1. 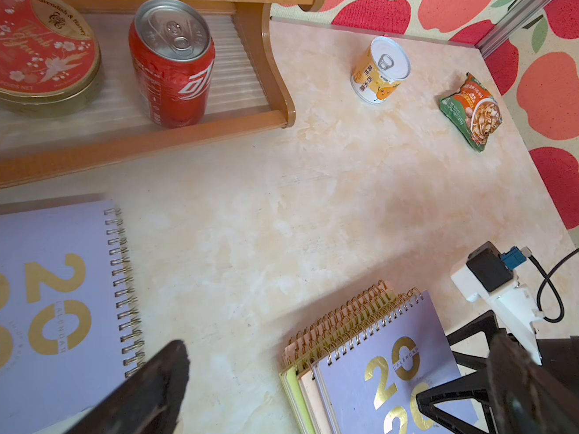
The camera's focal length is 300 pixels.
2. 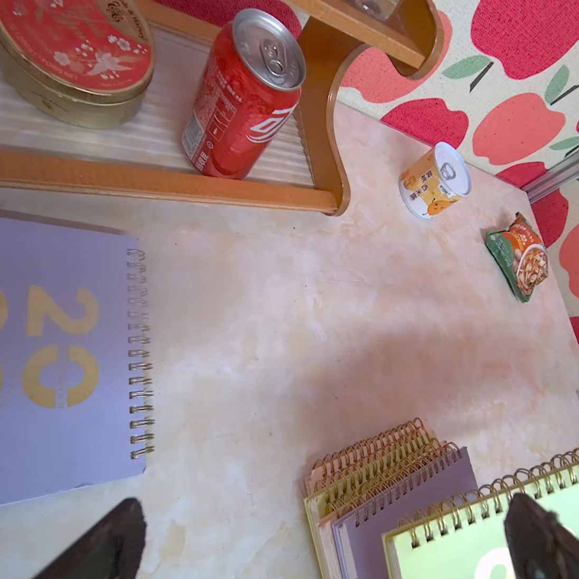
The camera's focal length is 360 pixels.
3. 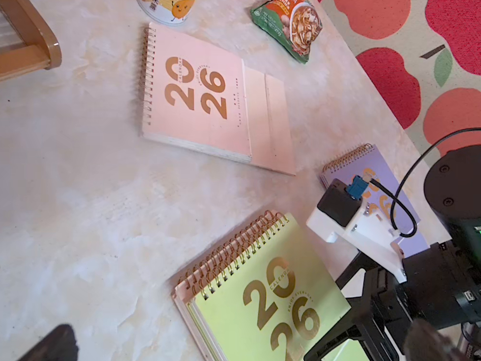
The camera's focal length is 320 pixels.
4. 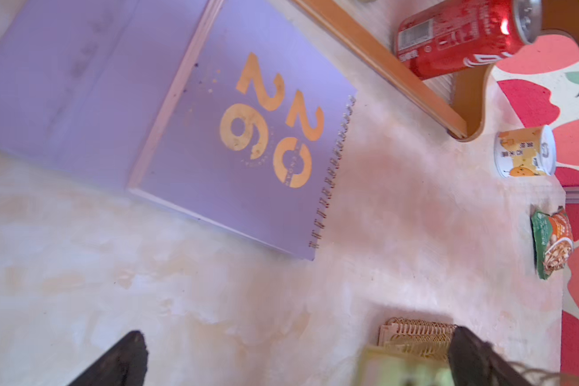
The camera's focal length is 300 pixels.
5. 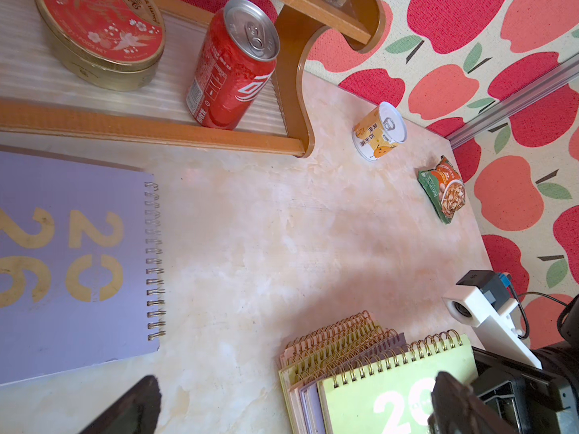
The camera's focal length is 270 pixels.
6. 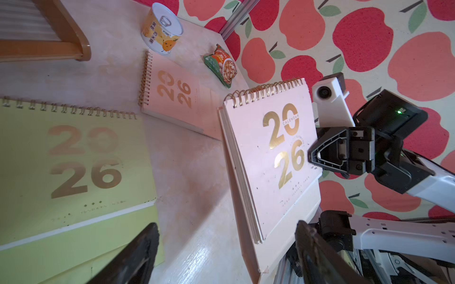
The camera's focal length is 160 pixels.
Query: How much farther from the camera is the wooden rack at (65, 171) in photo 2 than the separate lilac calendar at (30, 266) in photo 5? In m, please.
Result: 0.045
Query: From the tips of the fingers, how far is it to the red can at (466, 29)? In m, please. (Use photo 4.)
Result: 0.279
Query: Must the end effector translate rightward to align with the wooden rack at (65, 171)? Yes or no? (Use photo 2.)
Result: No.
